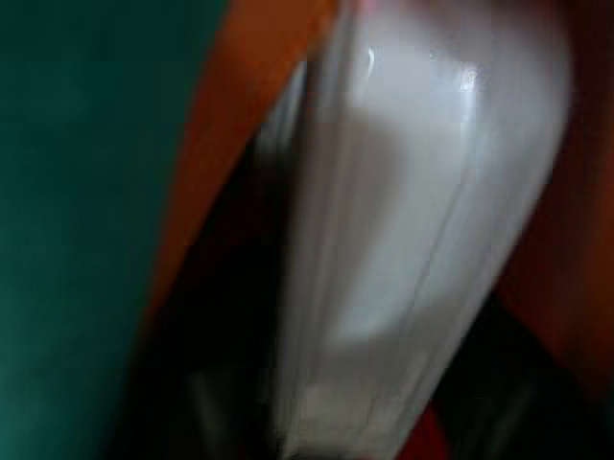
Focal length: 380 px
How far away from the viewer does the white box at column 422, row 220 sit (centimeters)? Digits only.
5.2

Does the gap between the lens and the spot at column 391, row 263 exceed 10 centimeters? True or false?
False.

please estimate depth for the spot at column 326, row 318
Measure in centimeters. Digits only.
6.0

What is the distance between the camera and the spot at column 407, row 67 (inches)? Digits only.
1.9

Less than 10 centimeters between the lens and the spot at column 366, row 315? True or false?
True.

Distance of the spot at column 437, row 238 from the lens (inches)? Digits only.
2.1

